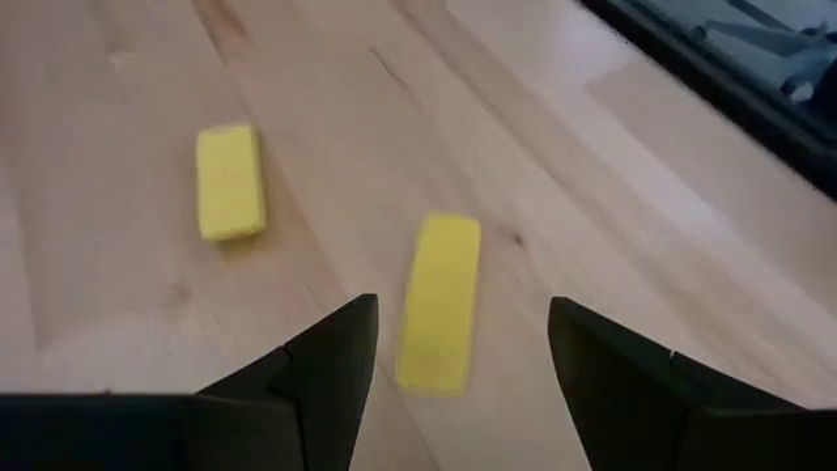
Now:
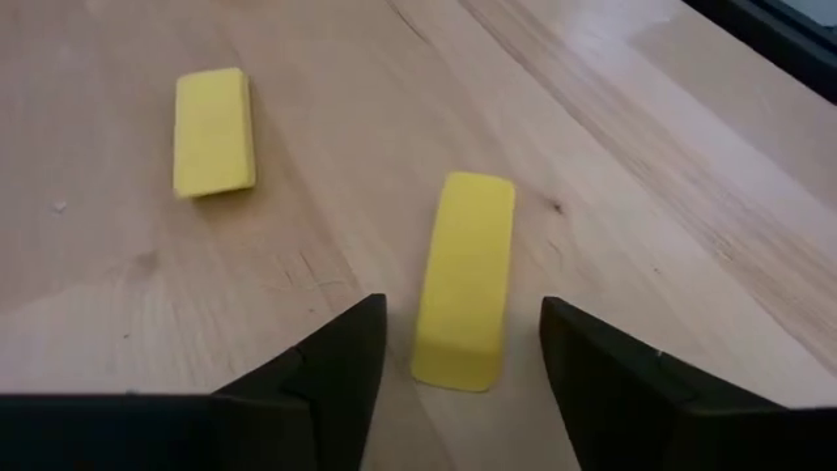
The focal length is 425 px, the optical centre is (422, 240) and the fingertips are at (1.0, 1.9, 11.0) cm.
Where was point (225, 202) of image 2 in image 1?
[242, 243]
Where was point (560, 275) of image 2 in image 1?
[519, 297]
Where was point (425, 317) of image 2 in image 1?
[406, 332]
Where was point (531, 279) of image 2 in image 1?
[495, 300]
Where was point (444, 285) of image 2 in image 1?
[422, 306]
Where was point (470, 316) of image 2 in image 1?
[442, 334]
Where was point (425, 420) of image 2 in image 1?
[408, 420]
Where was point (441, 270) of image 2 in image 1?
[420, 293]
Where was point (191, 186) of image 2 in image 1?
[213, 228]
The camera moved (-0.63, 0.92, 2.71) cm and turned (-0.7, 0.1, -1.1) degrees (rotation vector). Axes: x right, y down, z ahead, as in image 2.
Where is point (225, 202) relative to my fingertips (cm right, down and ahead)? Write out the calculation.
In image 1: (242, 243)
Lens distortion: small
With the camera's turn undone = (242, 243) rotated by (0.7, -0.1, 1.1) degrees = (241, 234)
Disparity in y = 234 − 202 = 32 px
Pixels from centre = 234 − 240 = -6 px
Depth = (focal length × move down − pixels from centre × move ahead) ÷ disparity = (425 × 0.92 − (-6) × 2.71) ÷ 32 = (391 − (-16.26)) ÷ 32 = 407.26 ÷ 32 = 12.7 cm
Right of the camera = (x − centre x) × depth ÷ focal length = (225 − 422) × 12.7 ÷ 425 = -5.9 cm
Down from the camera = (y − centre y) × depth ÷ focal length = (202 − 240) × 12.7 ÷ 425 = -1.1 cm
From the fingertips = (right, down, depth) − fingertips = (-5.9, -1.1, 12.7) − (1.0, 1.9, 11.0) = (-6.9, -3.0, 1.7) cm
Between the fingers? no
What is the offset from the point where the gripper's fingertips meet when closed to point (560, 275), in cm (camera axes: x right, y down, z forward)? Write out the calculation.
In image 1: (519, 297)
Lens distortion: small
With the camera's turn undone = (519, 297) rotated by (0.7, -0.1, 1.1) degrees = (517, 294)
Disparity in x = 517 − 560 = -43 px
Pixels from centre = 517 − 422 = 95 px
Depth = (focal length × move right − pixels from centre × move ahead) ÷ disparity = (425 × (-0.63) − 95 × 2.71) ÷ (-43) = (-267.75 − 257.45) ÷ (-43) = -525.2 ÷ (-43) = 12.2 cm
Right of the camera = (x − centre x) × depth ÷ focal length = (560 − 422) × 12.2 ÷ 425 = 4.0 cm
Down from the camera = (y − centre y) × depth ÷ focal length = (275 − 240) × 12.2 ÷ 425 = 1.0 cm
From the fingertips = (right, down, depth) − fingertips = (4.0, 1.0, 12.2) − (1.0, 1.9, 11.0) = (3.0, -0.9, 1.2) cm
Between the fingers? maybe
